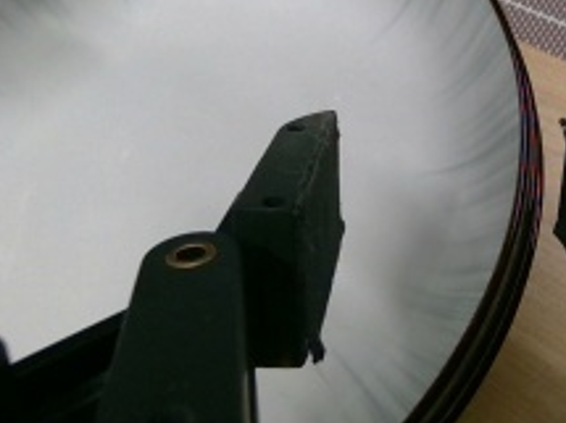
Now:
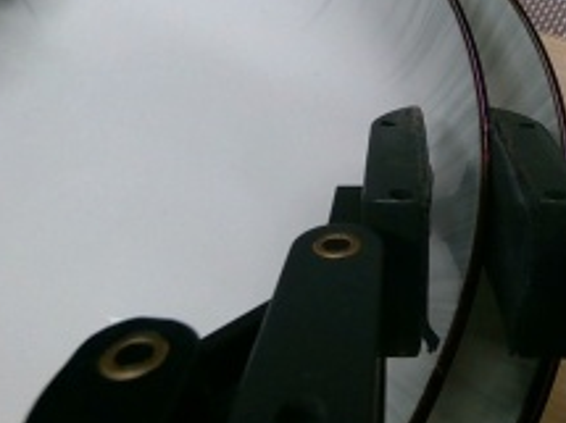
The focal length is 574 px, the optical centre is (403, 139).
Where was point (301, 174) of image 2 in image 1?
hidden
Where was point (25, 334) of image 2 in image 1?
[37, 244]
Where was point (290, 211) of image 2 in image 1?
hidden
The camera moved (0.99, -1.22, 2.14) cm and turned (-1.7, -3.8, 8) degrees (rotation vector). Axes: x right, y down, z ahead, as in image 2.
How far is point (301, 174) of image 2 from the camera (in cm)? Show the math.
Match in image 1: hidden, so can't triangulate
Depth ≈ 13.6 cm
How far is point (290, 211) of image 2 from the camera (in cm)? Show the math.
Match in image 1: hidden, so can't triangulate
Depth ≈ 13.2 cm
